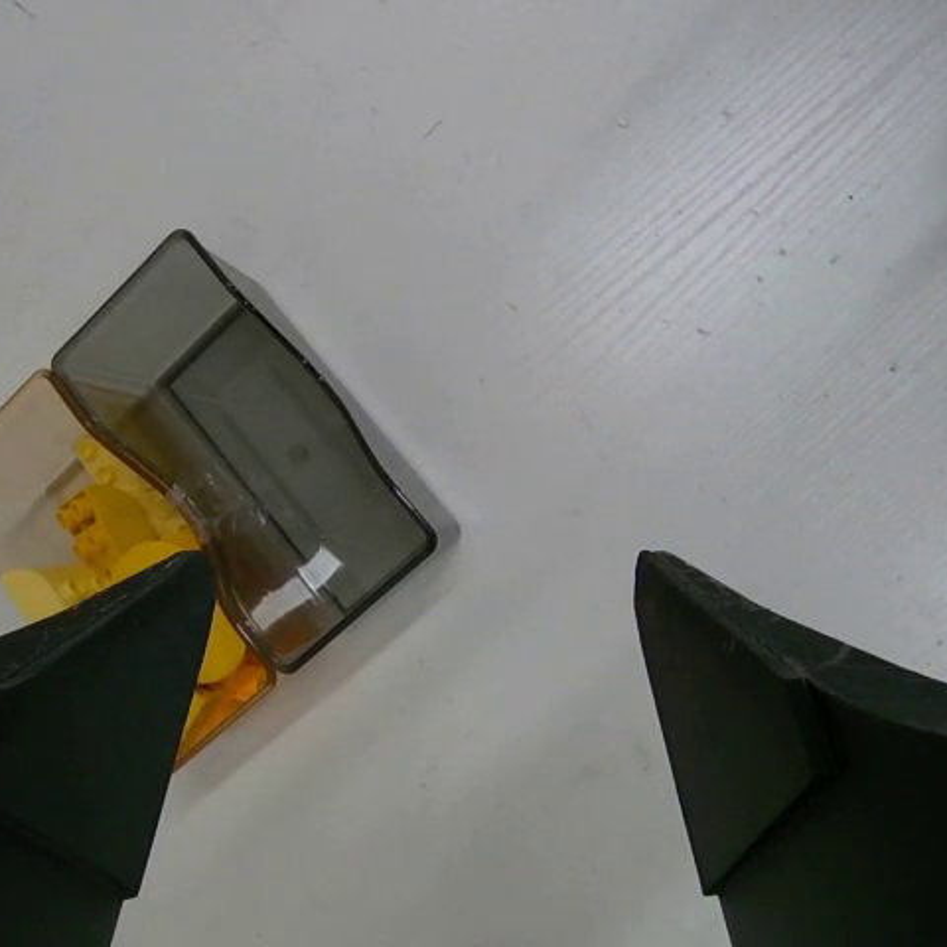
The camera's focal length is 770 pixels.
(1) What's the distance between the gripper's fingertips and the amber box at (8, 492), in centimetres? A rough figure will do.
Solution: Roughly 29 centimetres.
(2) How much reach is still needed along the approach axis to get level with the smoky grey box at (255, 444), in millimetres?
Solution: 158 millimetres in the pointing direction.
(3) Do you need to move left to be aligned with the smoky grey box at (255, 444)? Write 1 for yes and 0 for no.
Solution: 1
